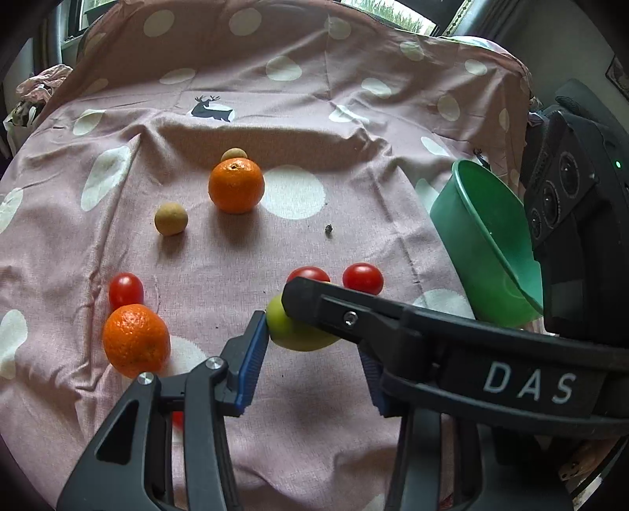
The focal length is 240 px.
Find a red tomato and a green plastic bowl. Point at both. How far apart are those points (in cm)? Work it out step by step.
Red tomato: pixel (363, 277), depth: about 16.4 cm
Green plastic bowl: pixel (479, 219), depth: about 15.2 cm
Gap across the image: about 10.2 cm
Depth gap = 16.4 - 15.2 = 1.2 cm
Distance = sqrt(gap across the image^2 + depth gap^2) = sqrt(10.2^2 + 1.2^2) = 10.3 cm
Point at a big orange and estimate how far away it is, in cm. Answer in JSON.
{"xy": [236, 181], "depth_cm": 16.3}
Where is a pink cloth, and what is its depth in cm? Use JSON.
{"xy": [346, 107], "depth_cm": 32.9}
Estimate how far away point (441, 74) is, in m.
0.413
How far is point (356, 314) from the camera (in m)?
0.073
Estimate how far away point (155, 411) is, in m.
0.051
